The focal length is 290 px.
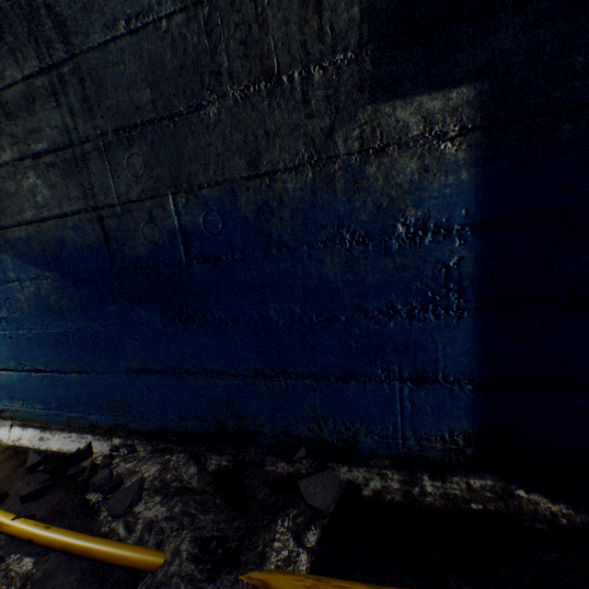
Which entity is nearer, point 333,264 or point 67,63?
point 333,264

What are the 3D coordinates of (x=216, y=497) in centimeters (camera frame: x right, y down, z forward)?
(-42, 108, 157)

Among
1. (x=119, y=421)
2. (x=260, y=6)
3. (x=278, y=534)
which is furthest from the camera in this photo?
(x=119, y=421)

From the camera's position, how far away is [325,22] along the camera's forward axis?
1.07 m

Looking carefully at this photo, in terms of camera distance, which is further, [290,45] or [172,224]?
[172,224]

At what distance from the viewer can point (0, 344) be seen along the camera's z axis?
215 cm

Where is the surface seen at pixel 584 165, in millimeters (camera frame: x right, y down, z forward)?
(958, -426, 971)

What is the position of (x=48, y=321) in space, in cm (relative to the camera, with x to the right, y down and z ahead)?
(-162, 18, 193)

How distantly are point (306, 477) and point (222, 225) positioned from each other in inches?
53.6

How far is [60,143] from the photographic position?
1547 mm

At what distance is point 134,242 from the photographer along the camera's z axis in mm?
1572

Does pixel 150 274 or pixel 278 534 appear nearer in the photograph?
pixel 278 534

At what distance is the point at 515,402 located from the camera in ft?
4.01

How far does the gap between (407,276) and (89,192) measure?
1.67m

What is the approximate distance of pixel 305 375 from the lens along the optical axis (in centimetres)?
148

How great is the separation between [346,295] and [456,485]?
1.01 metres

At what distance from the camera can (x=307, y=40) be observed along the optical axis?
111 cm

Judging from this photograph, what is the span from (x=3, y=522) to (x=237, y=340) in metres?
1.58

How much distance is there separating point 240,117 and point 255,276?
69 cm

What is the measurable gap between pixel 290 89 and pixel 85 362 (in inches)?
78.8

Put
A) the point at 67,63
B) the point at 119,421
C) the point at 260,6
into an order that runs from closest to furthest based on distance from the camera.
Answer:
the point at 260,6 < the point at 67,63 < the point at 119,421

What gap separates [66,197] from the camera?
1627 millimetres

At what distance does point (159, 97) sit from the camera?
1.33 metres
